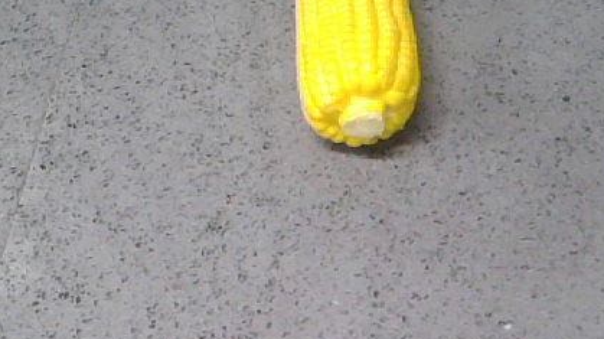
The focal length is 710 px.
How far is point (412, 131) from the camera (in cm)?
31.6
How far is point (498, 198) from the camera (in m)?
0.297
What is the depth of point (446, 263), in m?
0.281
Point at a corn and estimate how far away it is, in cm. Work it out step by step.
Location: (356, 26)
Edge pixels: (296, 34), (415, 34)
Size in pixels = 415 − 296 = 119 px
Actual size ≈ 5.2 cm
Depth = focal length × actual size ÷ size in pixels = 710 × 5.2 ÷ 119 = 31.0 cm
